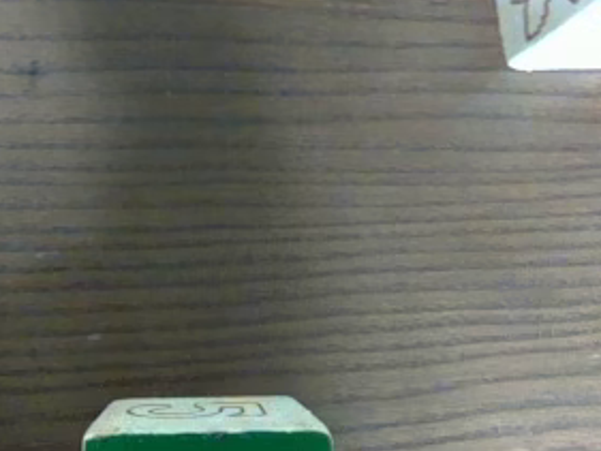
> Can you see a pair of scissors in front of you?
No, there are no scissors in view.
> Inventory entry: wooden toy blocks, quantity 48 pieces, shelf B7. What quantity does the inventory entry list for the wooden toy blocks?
The entry lists 48 pieces.
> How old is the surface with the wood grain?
I can't tell its age from a photo.
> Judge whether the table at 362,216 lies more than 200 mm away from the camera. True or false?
false
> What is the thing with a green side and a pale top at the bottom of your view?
It looks like a toy block with a number-like outline on its pale top.
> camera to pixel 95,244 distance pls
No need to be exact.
127 mm
